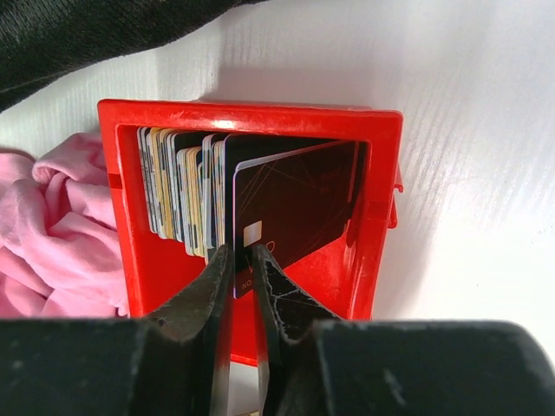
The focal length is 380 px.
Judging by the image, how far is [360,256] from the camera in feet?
0.50

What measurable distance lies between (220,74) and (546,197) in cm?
18.3

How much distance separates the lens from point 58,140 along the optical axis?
25.3 cm

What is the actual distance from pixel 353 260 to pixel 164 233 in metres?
0.09

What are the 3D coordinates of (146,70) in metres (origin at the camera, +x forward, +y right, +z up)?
(0.220, -0.079, 0.083)

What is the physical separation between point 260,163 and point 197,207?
50 mm

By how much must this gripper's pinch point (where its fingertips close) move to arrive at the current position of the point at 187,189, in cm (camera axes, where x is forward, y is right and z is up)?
(1.8, -2.6, 2.6)

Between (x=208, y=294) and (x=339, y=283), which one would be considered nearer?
(x=208, y=294)

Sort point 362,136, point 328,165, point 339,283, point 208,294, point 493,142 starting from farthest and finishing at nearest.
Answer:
point 339,283, point 493,142, point 328,165, point 362,136, point 208,294

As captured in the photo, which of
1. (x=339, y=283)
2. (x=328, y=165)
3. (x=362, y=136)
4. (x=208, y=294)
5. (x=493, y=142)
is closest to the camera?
(x=208, y=294)

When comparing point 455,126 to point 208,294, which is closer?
point 208,294

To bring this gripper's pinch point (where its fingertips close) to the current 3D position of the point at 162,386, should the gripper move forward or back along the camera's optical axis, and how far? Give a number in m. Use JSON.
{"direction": "back", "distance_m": 0.103}

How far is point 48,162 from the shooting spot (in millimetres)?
207

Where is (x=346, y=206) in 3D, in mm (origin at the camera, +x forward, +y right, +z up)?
(191, 34, 1)

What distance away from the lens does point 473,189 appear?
8.14 inches

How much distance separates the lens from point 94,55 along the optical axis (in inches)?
6.15

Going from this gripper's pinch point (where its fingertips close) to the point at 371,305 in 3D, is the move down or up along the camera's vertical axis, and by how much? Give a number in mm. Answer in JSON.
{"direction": "down", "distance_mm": 24}

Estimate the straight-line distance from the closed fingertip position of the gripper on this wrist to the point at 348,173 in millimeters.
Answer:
66

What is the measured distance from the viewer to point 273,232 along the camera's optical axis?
153 mm

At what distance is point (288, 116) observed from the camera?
137 millimetres

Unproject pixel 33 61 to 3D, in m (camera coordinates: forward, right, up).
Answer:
(0.145, -0.100, 0.060)

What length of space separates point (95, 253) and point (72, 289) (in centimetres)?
2.7

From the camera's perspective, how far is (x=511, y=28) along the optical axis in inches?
6.95

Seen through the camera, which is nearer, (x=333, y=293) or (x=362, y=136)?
(x=362, y=136)

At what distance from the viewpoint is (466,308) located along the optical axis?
23.4 cm
